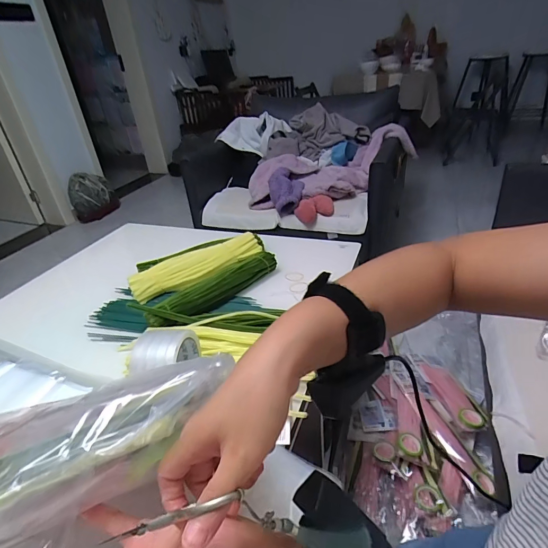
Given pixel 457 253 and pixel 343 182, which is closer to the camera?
pixel 457 253

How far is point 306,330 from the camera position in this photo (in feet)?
0.759

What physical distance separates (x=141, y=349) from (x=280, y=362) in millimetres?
342

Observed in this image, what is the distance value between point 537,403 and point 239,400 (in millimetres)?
717

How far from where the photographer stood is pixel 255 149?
1895mm

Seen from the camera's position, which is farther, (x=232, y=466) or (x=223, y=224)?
(x=223, y=224)

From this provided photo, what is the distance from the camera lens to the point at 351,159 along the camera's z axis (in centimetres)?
188.9

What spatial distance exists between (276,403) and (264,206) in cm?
144.8

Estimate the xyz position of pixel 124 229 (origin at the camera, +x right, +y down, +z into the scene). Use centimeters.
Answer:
(-48.9, -14.6, 116.7)

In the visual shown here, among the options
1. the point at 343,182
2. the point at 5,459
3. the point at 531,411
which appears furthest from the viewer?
the point at 343,182

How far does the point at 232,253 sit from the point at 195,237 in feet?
1.092

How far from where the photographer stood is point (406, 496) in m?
0.817

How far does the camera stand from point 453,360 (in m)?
1.190

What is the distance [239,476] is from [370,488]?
32.90 inches

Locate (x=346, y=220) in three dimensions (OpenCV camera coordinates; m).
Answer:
(0.297, -0.221, 1.467)

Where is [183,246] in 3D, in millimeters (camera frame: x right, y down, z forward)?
(-296, -91, 1171)

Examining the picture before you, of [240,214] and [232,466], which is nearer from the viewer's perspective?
[232,466]

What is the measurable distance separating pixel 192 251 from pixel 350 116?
1.354 m

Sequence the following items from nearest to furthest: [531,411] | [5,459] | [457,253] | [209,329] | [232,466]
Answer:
[232,466] → [5,459] → [457,253] → [209,329] → [531,411]

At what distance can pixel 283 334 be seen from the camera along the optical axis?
229mm

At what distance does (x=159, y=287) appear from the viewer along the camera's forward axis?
2.527 feet

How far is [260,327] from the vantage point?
0.614 metres

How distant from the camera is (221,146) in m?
1.892
